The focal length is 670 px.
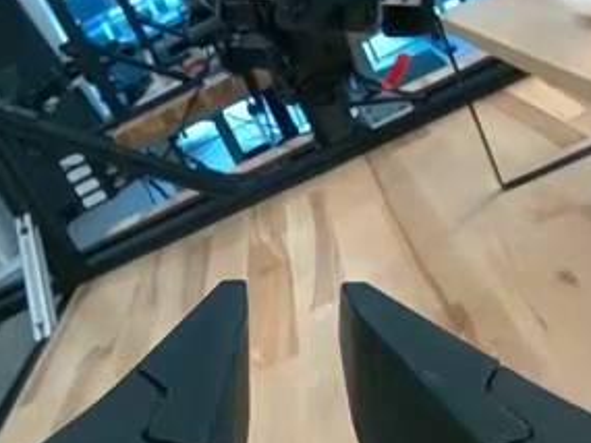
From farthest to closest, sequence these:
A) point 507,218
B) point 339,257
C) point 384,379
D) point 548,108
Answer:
point 548,108
point 339,257
point 507,218
point 384,379

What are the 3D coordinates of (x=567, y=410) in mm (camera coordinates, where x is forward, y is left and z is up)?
(71, -27, -19)

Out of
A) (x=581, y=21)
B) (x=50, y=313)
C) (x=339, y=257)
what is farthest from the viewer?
(x=50, y=313)

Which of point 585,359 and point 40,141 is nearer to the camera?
point 585,359

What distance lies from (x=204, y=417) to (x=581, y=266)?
15.47 inches

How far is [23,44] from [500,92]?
3443mm

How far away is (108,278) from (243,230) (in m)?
0.180

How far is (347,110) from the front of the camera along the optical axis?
30.05 inches

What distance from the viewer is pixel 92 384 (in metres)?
0.560

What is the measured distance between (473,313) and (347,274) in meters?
0.133

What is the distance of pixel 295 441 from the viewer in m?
0.389

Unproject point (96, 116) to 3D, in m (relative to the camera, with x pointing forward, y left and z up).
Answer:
(2.202, 0.663, 0.349)

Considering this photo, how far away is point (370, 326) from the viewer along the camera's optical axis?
9.3 centimetres

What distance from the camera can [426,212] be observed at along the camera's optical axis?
0.568 metres

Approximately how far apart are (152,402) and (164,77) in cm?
212.1

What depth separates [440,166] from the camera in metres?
0.637

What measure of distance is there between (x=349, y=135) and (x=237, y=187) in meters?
0.140

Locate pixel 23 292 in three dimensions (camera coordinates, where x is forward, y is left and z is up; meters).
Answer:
(0.822, 0.338, -0.089)

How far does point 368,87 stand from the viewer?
759 millimetres

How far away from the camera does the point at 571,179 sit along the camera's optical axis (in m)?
0.510

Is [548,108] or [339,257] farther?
[548,108]

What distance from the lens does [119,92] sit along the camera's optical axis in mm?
2305

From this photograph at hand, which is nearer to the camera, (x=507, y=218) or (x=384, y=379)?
(x=384, y=379)
